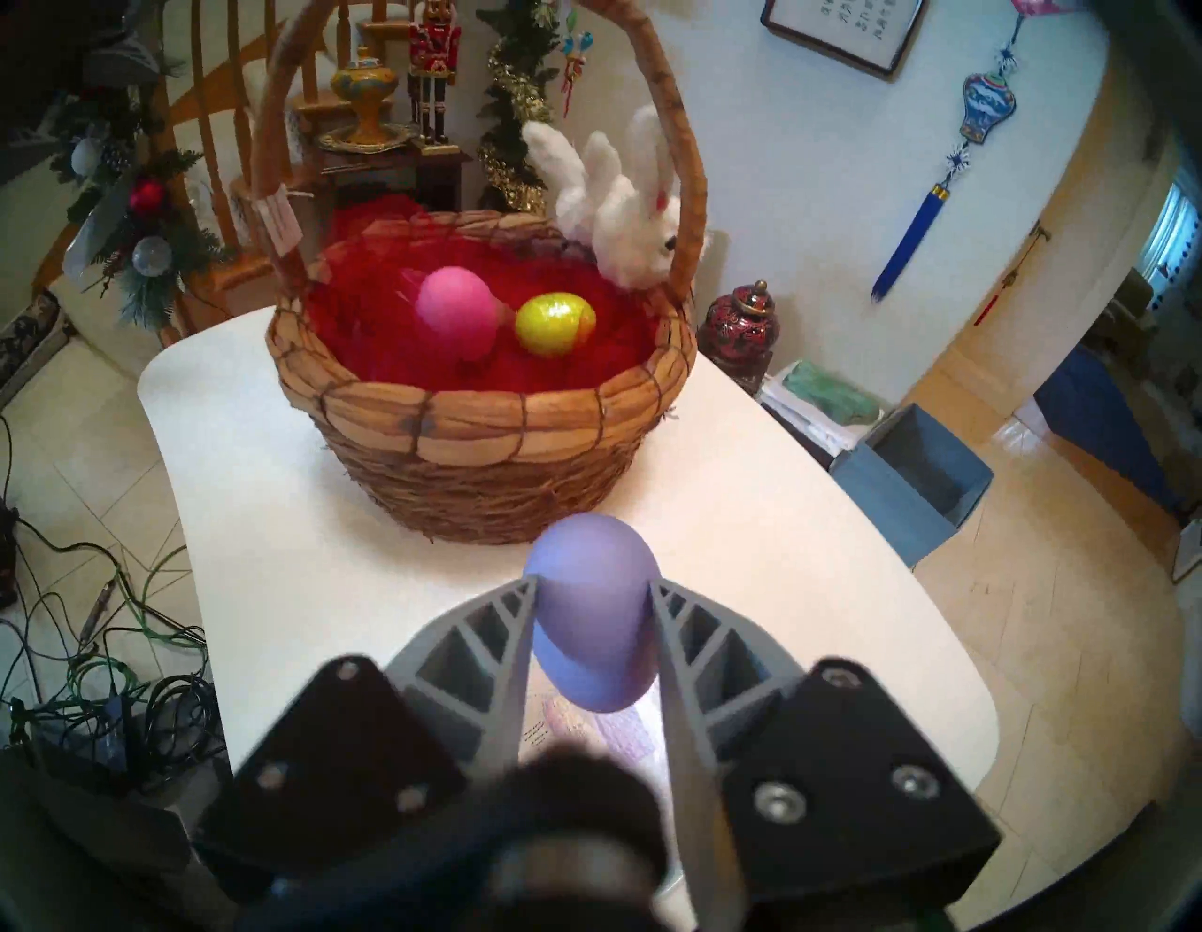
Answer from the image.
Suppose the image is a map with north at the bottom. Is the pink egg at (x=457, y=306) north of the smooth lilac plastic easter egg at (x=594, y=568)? No
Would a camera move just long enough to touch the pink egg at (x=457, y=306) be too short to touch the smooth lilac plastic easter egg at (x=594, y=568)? No
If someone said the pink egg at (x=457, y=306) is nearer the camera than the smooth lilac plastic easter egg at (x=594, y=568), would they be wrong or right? Wrong
